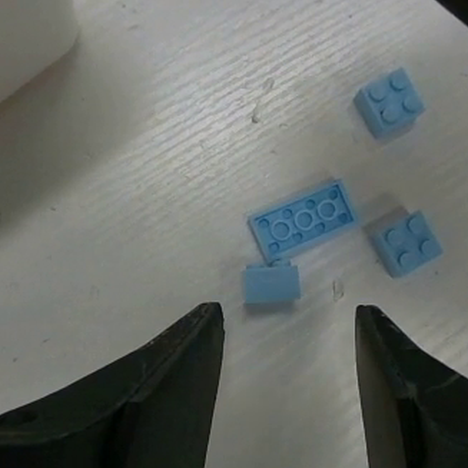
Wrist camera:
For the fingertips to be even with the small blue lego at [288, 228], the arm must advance 3.5 cm.
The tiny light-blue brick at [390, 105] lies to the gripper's right.
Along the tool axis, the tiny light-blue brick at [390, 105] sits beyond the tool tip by 6.7 cm.
